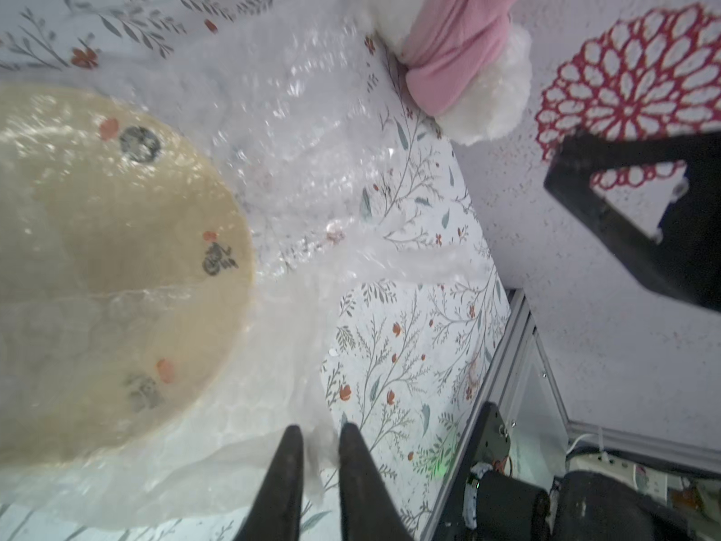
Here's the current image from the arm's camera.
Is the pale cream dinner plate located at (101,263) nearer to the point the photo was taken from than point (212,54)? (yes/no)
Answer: yes
